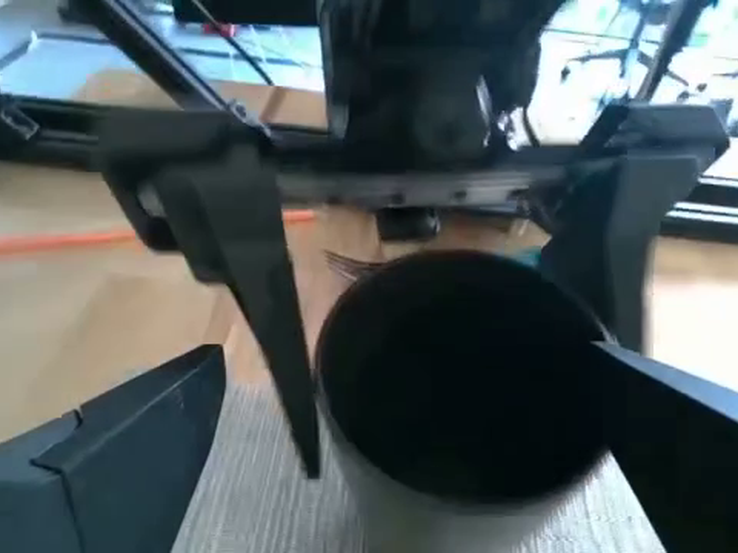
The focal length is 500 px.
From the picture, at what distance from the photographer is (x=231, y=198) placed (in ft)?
0.411

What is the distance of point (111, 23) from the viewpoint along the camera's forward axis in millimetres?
311

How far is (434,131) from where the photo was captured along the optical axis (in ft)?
0.474

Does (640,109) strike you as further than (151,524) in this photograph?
Yes

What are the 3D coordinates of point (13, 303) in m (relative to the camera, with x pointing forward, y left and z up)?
(0.293, 0.212, -0.016)

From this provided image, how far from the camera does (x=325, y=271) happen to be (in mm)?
334

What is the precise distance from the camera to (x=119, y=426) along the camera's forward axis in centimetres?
6.8

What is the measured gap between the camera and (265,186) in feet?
0.415

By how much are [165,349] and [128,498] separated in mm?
224

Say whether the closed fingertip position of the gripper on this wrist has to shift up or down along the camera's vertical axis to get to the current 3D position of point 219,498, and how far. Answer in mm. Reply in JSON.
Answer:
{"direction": "down", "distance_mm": 81}

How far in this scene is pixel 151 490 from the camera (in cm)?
7.6

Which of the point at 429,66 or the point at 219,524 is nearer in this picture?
the point at 429,66

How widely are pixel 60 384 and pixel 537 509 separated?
25.3 cm

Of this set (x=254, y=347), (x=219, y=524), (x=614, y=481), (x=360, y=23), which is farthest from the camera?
(x=254, y=347)

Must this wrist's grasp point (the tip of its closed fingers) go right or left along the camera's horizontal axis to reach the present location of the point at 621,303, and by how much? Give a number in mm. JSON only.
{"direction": "right", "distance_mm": 59}

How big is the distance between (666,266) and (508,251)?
0.387 feet

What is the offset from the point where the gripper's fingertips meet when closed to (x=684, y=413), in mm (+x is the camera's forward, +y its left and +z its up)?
(-31, -40, -3)

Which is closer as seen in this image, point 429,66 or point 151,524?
point 151,524

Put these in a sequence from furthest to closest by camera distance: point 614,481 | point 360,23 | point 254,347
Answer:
point 254,347, point 614,481, point 360,23

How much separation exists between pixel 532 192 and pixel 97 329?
249 millimetres

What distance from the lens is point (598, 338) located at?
117 mm

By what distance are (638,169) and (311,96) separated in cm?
42.1

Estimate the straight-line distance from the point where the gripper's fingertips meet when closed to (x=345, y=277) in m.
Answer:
0.224

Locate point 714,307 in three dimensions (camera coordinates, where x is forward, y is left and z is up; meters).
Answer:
(0.339, -0.235, -0.021)

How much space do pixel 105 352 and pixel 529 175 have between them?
240 mm

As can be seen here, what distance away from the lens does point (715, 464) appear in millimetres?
73

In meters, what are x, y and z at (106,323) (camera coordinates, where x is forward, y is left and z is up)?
(0.288, 0.152, -0.027)
